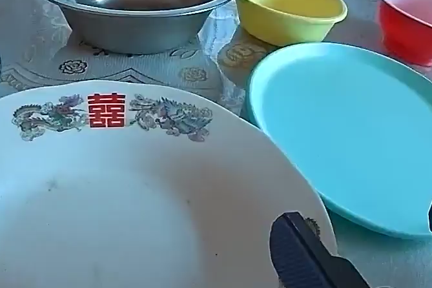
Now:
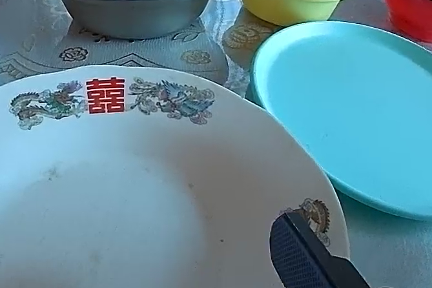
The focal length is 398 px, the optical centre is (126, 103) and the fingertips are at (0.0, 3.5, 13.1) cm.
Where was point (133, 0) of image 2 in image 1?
[135, 17]
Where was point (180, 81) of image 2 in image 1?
[179, 99]
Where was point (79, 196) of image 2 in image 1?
[79, 208]
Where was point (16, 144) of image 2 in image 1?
[17, 154]
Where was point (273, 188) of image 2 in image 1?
[266, 206]
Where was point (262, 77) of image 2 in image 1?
[258, 96]
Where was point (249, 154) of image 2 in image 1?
[245, 172]
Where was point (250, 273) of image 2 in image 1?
[244, 285]
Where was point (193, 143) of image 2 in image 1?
[191, 160]
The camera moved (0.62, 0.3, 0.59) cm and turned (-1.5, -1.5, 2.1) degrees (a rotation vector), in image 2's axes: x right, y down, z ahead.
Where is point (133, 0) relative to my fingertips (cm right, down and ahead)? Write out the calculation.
In image 1: (135, 17)
Lens distortion: small
Corrected for the turn = (135, 17) rotated by (1.5, 1.5, -2.1) degrees = (142, 5)
Shift in x = 142 - 133 = 9 px, too small to triangulate
Depth ~ 25.8 cm
Right of the camera = (x - centre x) * depth / focal length = (133 - 126) * 25.8 / 398 = 0.5 cm
Down from the camera = (y - centre y) * depth / focal length = (0 - 103) * 25.8 / 398 = -6.7 cm
Offset = (right, down, depth) - fingertips = (0.5, -6.7, 25.8) - (0.0, 3.5, 13.1) = (0.5, -10.2, 12.7) cm
Is that point where the fingertips would close? no
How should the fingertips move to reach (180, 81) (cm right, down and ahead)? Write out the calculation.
In image 1: (179, 99)
Lens distortion: small
Corrected for the turn = (179, 99) rotated by (1.5, 1.5, -2.1) degrees = (189, 86)
Shift in x = 189 - 180 = 9 px, too small to triangulate
Depth ~ 20.8 cm
Right of the camera = (x - centre x) * depth / focal length = (180 - 126) * 20.8 / 398 = 2.8 cm
Down from the camera = (y - centre y) * depth / focal length = (81 - 103) * 20.8 / 398 = -1.1 cm
Offset = (right, down, depth) - fingertips = (2.8, -1.1, 20.8) - (0.0, 3.5, 13.1) = (2.8, -4.6, 7.7) cm
Is that point where the fingertips would close? no
